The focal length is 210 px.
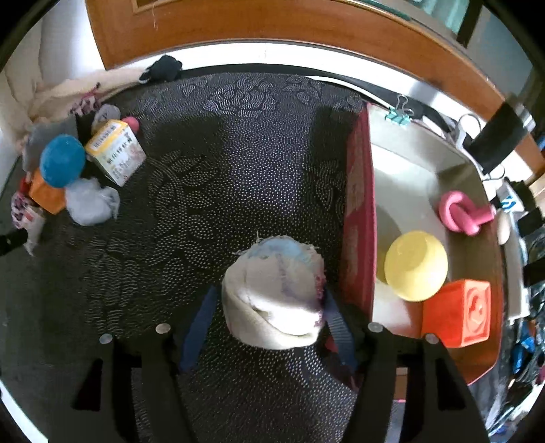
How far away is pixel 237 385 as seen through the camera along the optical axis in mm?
120

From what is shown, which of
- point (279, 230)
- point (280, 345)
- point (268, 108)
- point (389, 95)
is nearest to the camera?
point (280, 345)

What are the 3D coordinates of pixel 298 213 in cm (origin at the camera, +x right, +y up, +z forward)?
(2.6, 1.6, 17.3)

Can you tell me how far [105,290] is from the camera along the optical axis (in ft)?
0.45

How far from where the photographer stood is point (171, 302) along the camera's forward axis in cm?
14.0

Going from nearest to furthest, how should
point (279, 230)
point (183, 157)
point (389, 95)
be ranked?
1. point (279, 230)
2. point (183, 157)
3. point (389, 95)

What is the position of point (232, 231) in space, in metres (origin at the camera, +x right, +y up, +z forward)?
(-0.029, 0.001, 0.164)

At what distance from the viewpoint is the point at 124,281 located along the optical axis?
142mm

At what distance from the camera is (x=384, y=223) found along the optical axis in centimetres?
17.2

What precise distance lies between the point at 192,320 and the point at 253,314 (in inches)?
1.41

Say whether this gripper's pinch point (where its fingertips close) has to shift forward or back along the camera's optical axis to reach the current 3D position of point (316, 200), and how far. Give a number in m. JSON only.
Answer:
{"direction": "forward", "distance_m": 0.049}

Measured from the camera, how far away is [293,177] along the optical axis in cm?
18.6

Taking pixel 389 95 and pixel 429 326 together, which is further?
pixel 389 95

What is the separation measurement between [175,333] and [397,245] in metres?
0.14

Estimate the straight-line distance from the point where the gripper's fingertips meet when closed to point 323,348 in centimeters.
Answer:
6.3

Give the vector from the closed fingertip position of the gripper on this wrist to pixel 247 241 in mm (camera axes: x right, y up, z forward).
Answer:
(-17, 30, 32)

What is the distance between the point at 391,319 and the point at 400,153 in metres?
0.19

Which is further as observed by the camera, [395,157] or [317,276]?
[395,157]

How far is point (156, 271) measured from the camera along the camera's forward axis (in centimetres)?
14.8

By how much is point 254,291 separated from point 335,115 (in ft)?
0.78

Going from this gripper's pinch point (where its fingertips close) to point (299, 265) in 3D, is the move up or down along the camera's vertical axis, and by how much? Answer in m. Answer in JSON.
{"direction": "up", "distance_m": 0.019}

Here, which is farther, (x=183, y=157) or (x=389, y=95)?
(x=389, y=95)

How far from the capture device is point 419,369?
0.05 m

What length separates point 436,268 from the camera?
10.8 cm

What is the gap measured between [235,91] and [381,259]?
10.53 inches

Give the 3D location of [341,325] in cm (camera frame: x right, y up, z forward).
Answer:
(3.2, -4.1, 8.1)

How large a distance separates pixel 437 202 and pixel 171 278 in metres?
0.29
